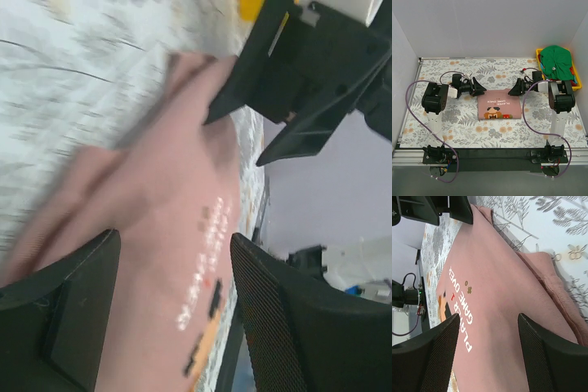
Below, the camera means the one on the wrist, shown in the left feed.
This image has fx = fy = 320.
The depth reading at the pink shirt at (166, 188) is 18.8cm.
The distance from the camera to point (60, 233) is 12.4cm.
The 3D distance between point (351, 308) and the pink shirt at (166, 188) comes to 13.6cm.
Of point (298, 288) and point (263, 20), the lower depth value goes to point (298, 288).
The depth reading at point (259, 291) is 9.4cm.
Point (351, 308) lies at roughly 6.3cm from the camera.
